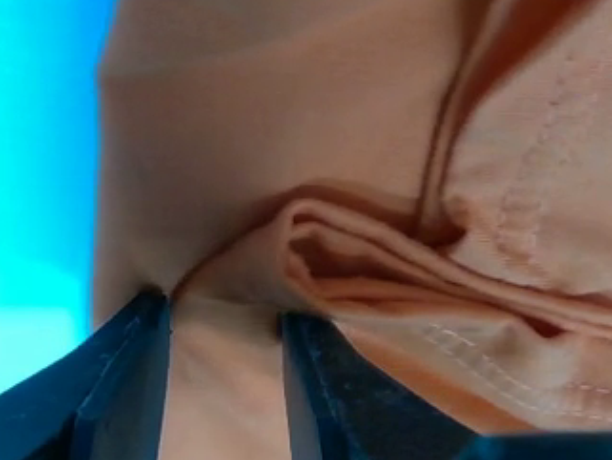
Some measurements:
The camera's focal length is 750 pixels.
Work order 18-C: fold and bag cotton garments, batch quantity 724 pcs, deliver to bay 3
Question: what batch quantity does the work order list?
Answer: 724 pcs

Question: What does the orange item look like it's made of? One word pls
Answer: Fabric

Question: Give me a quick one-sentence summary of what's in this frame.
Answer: A close-up of folded, peach-orange cloth with stitched seams, with two dark gripper fingers at the bottom and a bright blue area on the left.

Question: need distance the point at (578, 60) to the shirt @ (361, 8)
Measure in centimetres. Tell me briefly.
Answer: Approximately 3.1 centimeters.

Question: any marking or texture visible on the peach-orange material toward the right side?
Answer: Lines of stitching

